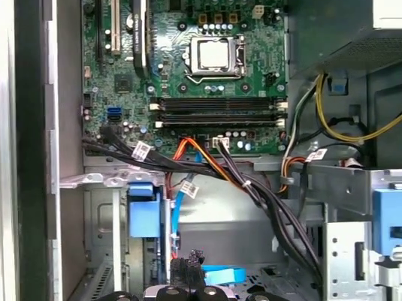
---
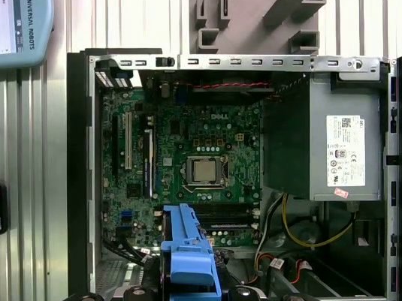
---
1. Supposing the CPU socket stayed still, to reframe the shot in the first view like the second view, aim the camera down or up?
up
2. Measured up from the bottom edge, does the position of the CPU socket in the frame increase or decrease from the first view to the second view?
decrease
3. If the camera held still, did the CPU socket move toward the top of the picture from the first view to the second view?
no
